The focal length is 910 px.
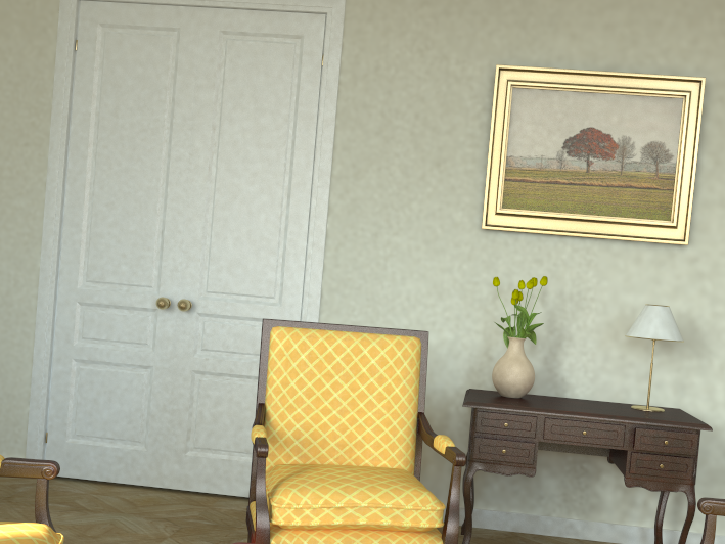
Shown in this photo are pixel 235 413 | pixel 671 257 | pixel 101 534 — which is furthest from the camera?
pixel 235 413

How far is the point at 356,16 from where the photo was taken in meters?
5.04

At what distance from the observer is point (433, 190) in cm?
495

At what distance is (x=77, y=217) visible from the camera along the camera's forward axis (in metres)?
5.23

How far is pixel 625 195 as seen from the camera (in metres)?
4.79

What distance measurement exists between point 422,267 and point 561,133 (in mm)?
1028

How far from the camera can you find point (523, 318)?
4.42 m

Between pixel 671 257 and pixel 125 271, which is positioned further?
pixel 125 271

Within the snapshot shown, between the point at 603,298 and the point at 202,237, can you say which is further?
the point at 202,237

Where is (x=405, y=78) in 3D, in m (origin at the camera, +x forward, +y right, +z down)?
(4.99, 0.24, -1.05)

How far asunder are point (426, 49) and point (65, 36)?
204 cm

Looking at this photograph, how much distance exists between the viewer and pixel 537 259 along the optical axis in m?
4.86

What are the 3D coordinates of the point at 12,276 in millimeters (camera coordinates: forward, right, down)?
(5268, -1995, 30)

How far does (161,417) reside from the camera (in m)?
5.13

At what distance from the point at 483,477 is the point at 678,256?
1577 millimetres

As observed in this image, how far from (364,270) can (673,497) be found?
2.06m

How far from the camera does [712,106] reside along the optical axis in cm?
476

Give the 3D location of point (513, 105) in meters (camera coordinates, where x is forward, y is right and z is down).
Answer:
(4.87, 0.81, -0.89)

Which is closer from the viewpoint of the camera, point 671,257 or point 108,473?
point 671,257

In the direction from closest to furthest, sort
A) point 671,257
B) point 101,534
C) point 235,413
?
point 101,534 → point 671,257 → point 235,413

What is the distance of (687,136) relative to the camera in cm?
473

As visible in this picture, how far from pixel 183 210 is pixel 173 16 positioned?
108 centimetres

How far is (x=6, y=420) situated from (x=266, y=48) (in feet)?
8.46
